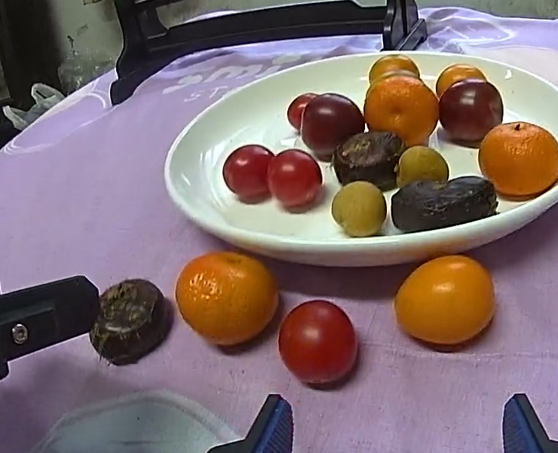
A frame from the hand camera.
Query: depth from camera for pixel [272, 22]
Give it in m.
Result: 0.494 m.
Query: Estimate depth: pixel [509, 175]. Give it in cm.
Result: 20.9 cm, roughly.
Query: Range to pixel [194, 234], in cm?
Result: Close to 27.0 cm.
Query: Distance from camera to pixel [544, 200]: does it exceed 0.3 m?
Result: No.
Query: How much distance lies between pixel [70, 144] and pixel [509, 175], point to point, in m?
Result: Looks like 0.425 m.
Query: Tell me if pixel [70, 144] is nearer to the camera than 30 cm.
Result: No.
